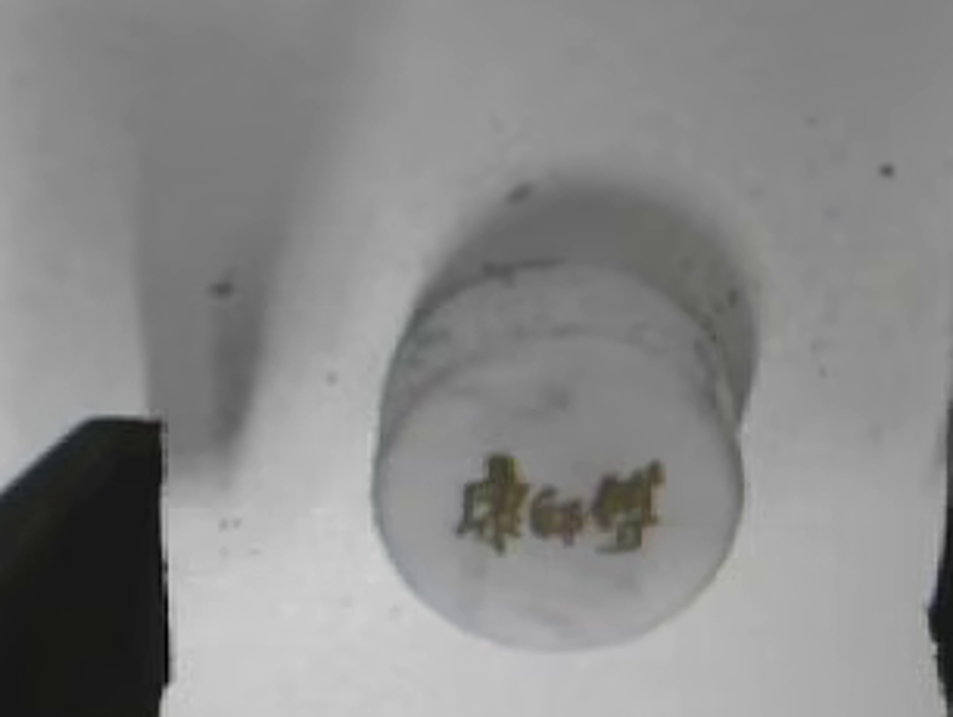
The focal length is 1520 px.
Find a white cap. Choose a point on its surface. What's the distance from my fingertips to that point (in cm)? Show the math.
Where the fingertips would meet: pixel (560, 522), depth ~ 12.1 cm
White cap: pixel (555, 478), depth ~ 11.0 cm
Ahead = object depth - fingertip depth = 11.0 - 12.1 = -1.1 cm
Right of the fingertips ~ 0.0 cm
Down from the fingertips ~ -0.5 cm
Distance = sqrt(ahead**2 + right**2 + down**2) = sqrt((-1.1)**2 + 0.0**2 + (-0.5)**2) = 1.2 cm
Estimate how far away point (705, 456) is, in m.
0.110
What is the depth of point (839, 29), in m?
0.111
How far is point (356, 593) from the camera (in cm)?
13.7
